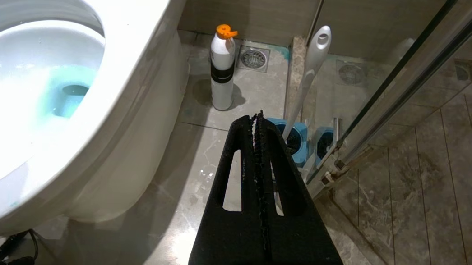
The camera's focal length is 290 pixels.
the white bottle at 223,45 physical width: 6 centimetres
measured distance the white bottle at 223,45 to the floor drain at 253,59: 32 centimetres
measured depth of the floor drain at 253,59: 96 centimetres
